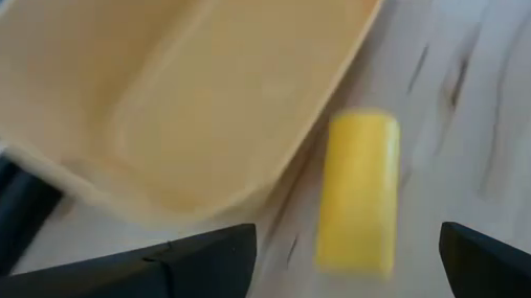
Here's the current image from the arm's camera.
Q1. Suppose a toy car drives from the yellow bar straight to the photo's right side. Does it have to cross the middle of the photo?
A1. no

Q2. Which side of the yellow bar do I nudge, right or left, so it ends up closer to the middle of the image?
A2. right

